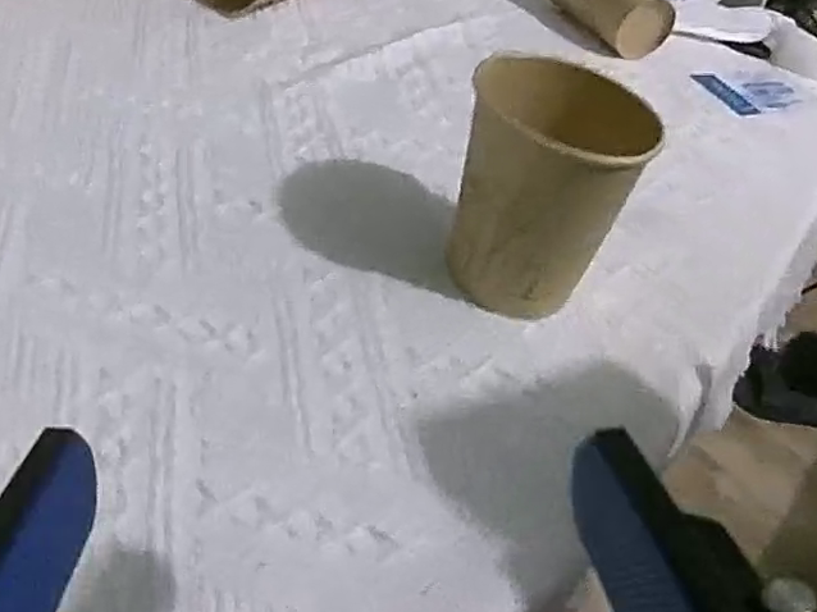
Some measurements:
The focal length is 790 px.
Which side, left or right, should the arm veer to deliberately nudge the plain brown paper cup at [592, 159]?
Right

Which side of the image, right or left, is farther from the plain brown paper cup?
Left

